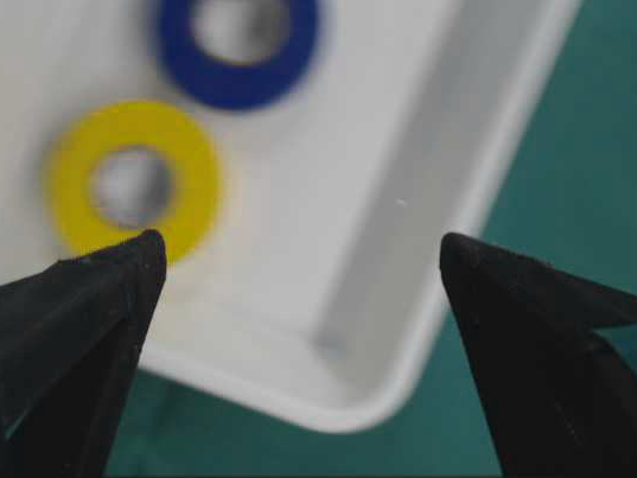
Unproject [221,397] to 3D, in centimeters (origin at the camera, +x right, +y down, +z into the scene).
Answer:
(-4.4, 7.2, 34.4)

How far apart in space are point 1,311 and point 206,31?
0.776 ft

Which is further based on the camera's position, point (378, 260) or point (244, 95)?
point (378, 260)

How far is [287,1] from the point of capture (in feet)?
1.038

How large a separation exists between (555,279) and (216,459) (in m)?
0.254

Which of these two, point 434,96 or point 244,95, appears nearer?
point 244,95

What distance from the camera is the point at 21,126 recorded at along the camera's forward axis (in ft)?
1.086

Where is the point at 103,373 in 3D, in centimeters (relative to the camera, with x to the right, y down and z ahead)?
(-3.9, 2.4, 13.7)

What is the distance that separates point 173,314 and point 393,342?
3.80 inches

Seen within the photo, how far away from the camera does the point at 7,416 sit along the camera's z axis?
0.096 meters

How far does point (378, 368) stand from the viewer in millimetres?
315

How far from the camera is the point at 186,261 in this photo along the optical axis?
0.340 metres

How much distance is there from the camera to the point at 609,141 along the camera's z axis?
13.67 inches

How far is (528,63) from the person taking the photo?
0.303 metres

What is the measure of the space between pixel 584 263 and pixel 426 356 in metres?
0.084

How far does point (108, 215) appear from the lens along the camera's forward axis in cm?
32.6

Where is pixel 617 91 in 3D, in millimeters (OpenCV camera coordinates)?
(137, -67, 346)

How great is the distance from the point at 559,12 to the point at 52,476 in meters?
0.262

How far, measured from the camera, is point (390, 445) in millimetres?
348

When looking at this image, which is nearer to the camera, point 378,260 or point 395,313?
point 395,313

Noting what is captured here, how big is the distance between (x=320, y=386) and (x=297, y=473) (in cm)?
5.3
